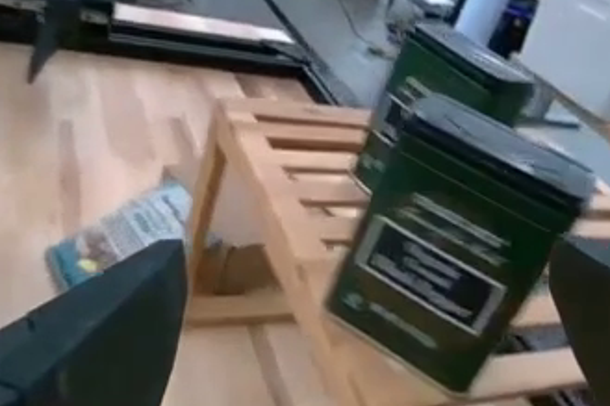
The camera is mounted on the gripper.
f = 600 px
<question>The green-labelled tin located at 482,195 width in inches? Tell me briefly.</question>
<answer>roughly 2.3 in</answer>
<question>What would a ruler say the green-labelled tin located at 482,195 is, lengthwise in inches? Tell me briefly.</question>
<answer>I'd guess 3.4 in.</answer>
<question>Checking: how far is the black lid located at 523,164 from my camera right now in inches? Tell me briefly.</question>
<answer>It's roughly 7.0 in from the lens.</answer>
<question>Can you tell how far the green-labelled tin located at 482,195 is from the camera in inches? Tell me briefly.</question>
<answer>7.1 in from the camera.</answer>
